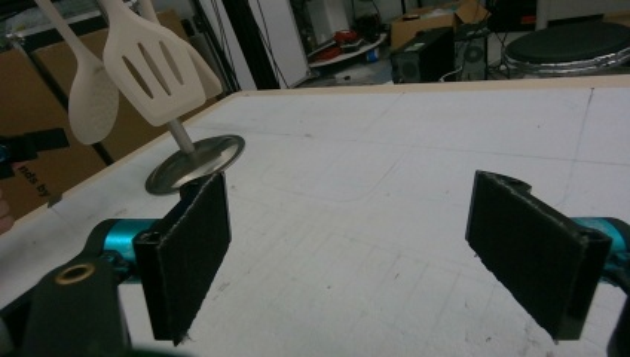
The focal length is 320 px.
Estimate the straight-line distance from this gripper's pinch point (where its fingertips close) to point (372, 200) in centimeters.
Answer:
16.7

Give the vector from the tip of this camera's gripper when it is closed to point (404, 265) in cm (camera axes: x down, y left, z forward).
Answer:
(5.0, -5.0, 9.7)

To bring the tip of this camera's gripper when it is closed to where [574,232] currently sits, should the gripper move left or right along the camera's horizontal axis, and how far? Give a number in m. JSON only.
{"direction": "right", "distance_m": 0.044}

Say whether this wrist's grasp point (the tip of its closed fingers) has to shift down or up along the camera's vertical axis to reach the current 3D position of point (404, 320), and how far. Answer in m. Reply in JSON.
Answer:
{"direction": "down", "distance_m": 0.073}

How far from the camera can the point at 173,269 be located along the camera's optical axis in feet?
0.229

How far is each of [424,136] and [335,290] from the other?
195 millimetres

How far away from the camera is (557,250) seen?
0.068 metres

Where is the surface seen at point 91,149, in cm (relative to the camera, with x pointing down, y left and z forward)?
(-15.1, 119.0, 170.7)

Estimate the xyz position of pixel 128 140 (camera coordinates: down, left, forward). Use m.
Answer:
(-0.212, 1.060, 1.827)

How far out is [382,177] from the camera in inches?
11.65

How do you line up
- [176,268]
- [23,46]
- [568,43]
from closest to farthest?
1. [176,268]
2. [568,43]
3. [23,46]

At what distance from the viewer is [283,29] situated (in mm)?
2527

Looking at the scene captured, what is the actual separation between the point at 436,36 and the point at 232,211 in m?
1.655

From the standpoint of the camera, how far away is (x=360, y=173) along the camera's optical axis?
31.3 centimetres

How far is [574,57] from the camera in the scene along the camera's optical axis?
33.52 inches

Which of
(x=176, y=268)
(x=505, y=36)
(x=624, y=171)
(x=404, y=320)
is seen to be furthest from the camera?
(x=505, y=36)

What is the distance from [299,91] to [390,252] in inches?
16.74

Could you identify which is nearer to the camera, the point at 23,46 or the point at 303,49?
the point at 23,46

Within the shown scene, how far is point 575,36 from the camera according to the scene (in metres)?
0.944

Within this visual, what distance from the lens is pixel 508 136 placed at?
0.289m

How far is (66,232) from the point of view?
401mm

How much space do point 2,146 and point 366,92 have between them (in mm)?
426

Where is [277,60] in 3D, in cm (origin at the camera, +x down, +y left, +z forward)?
(-91.0, 29.3, 249.8)

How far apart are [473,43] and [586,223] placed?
1.711m

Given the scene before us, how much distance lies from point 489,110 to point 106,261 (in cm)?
36.1

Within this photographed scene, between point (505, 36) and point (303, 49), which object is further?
point (303, 49)
